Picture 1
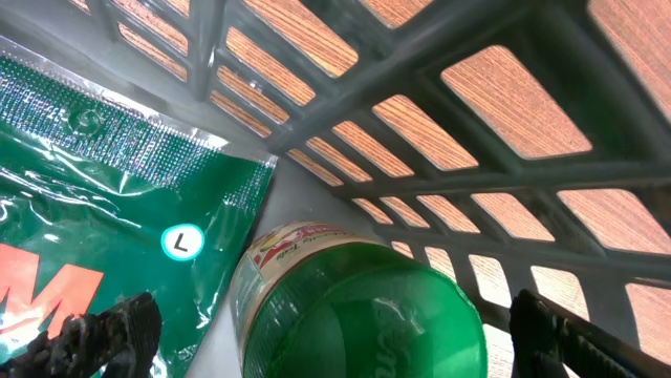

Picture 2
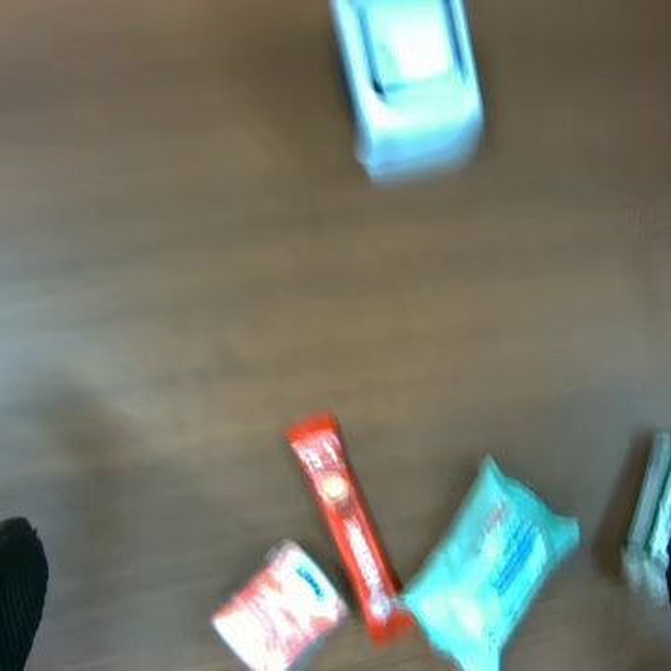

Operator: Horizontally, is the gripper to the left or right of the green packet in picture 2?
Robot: Left.
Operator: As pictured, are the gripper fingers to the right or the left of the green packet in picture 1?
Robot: Right.
